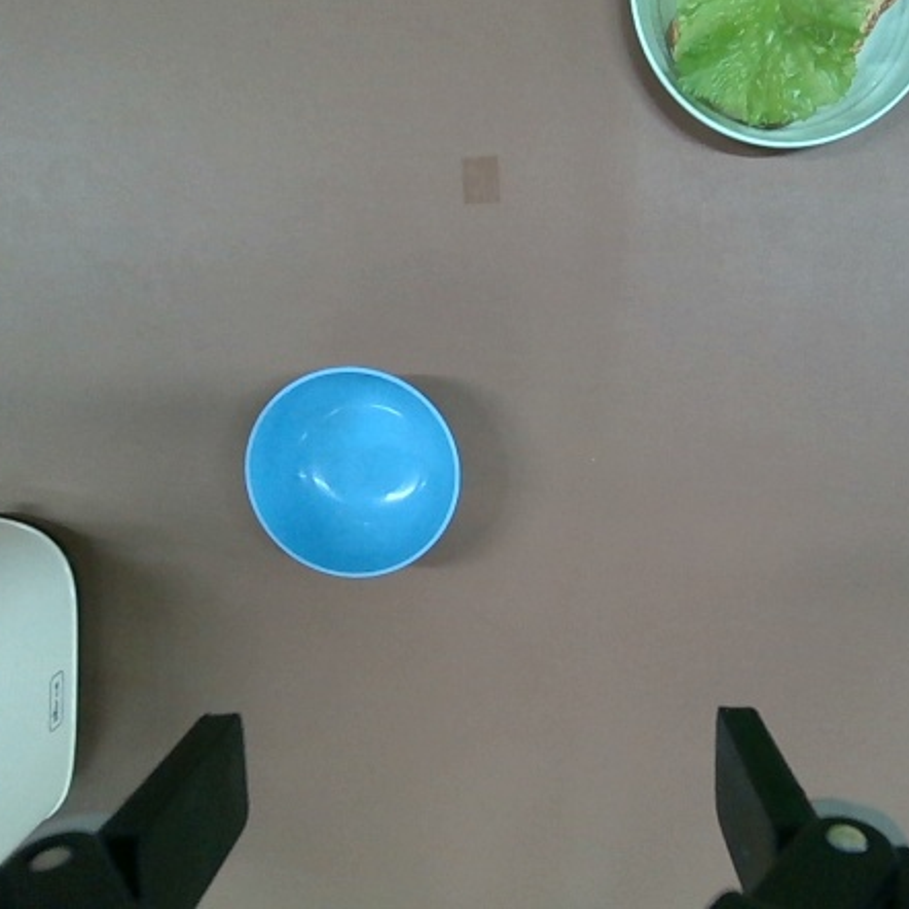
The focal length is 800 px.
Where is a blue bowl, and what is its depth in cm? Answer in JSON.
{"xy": [352, 461], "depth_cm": 54.5}
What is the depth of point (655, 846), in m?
0.600
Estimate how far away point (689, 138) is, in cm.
51.8
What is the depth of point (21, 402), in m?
0.548
